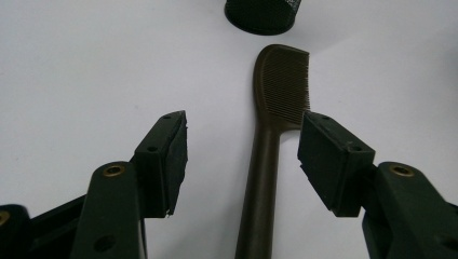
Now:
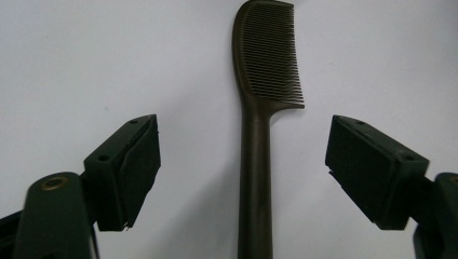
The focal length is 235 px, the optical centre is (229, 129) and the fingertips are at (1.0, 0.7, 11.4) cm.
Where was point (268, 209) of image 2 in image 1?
[271, 207]
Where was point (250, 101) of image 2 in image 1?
[264, 117]
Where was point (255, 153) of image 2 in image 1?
[264, 157]
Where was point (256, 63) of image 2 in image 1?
[273, 90]
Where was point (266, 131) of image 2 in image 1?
[276, 141]
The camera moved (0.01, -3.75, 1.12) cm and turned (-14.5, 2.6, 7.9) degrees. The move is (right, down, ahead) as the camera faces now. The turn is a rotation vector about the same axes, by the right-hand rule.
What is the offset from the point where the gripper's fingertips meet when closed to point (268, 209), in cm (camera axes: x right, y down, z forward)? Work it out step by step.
Same point in image 1: (271, 207)
Lens distortion: small
Without the rotation = (271, 207) rotated by (14.5, -2.6, -7.9) degrees = (264, 139)
Shift in y = 139 − 209 = -70 px
Pixels from centre = 139 − 129 = 10 px
Depth = (focal length × move down − pixels from centre × move ahead) ÷ shift = (235 × (-3.75) − 10 × 1.12) ÷ (-70) = (-881.25 − 11.2) ÷ (-70) = -892.45 ÷ (-70) = 12.7 cm
Right of the camera = (x − centre x) × depth ÷ focal length = (268 − 229) × 12.7 ÷ 235 = 2.1 cm
Down from the camera = (y − centre y) × depth ÷ focal length = (209 − 129) × 12.7 ÷ 235 = 4.3 cm
From the fingertips = (right, down, depth) − fingertips = (2.1, 4.3, 12.7) − (1.0, 0.7, 11.4) = (1.1, 3.6, 1.3) cm
Between the fingers? no
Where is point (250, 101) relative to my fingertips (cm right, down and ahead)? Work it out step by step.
Same point in image 1: (264, 117)
Lens distortion: small
Without the rotation = (264, 117) rotated by (14.5, -2.6, -7.9) degrees = (248, 51)
Shift in y = 51 − 101 = -50 px
Pixels from centre = 51 − 129 = -78 px
Depth = (focal length × move down − pixels from centre × move ahead) ÷ shift = (235 × (-3.75) − (-78) × 1.12) ÷ (-50) = (-881.25 − (-87.36)) ÷ (-50) = -793.89 ÷ (-50) = 15.9 cm
Right of the camera = (x − centre x) × depth ÷ focal length = (250 − 229) × 15.9 ÷ 235 = 1.4 cm
Down from the camera = (y − centre y) × depth ÷ focal length = (101 − 129) × 15.9 ÷ 235 = -1.9 cm
From the fingertips = (right, down, depth) − fingertips = (1.4, -1.9, 15.9) − (1.0, 0.7, 11.4) = (0.4, -2.6, 4.5) cm
Between the fingers? no
